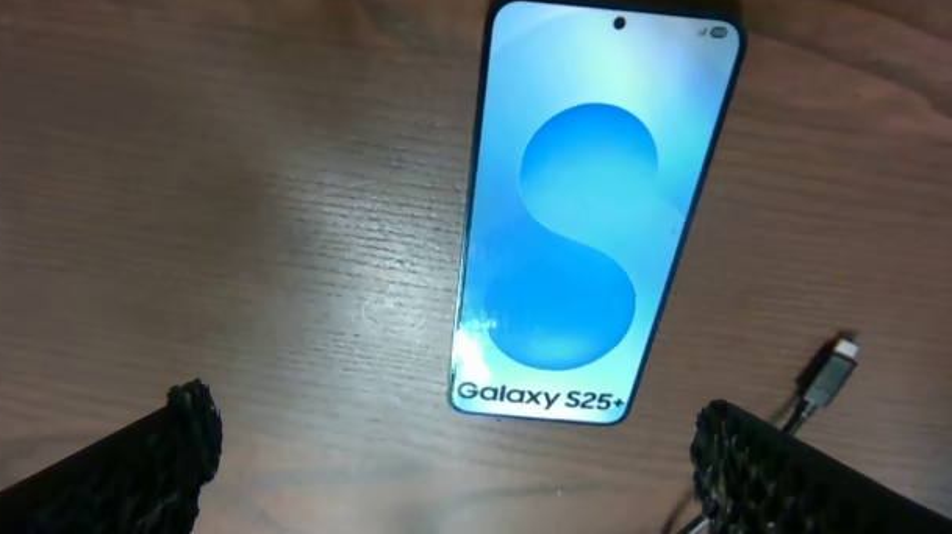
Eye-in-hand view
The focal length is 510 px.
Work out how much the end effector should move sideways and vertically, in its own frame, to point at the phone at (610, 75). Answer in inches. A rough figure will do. right by 2 in / up by 2 in
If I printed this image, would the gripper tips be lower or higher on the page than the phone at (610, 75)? lower
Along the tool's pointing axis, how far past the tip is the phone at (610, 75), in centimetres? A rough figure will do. 9 cm
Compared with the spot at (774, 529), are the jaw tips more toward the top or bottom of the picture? top
